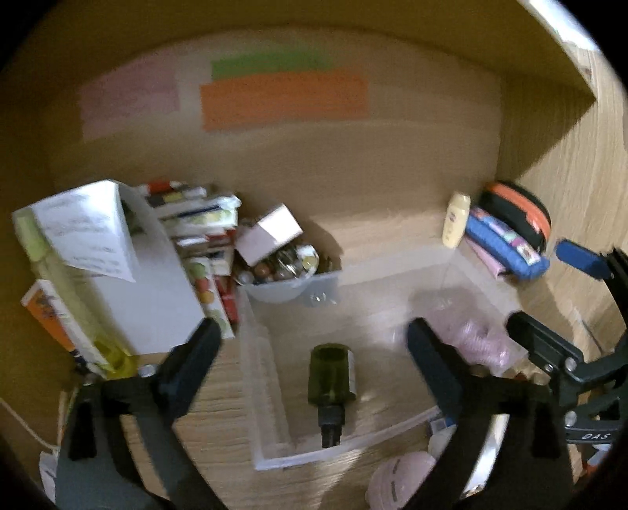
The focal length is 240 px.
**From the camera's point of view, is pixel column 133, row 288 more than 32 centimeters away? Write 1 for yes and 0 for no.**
0

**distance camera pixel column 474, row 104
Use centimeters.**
29.3 centimeters

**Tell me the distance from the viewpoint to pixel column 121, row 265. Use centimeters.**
12.2 centimeters

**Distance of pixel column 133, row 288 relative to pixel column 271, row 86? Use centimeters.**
26.6 centimeters

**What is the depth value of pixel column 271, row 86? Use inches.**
9.1 inches

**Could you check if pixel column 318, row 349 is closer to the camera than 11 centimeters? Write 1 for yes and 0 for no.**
0

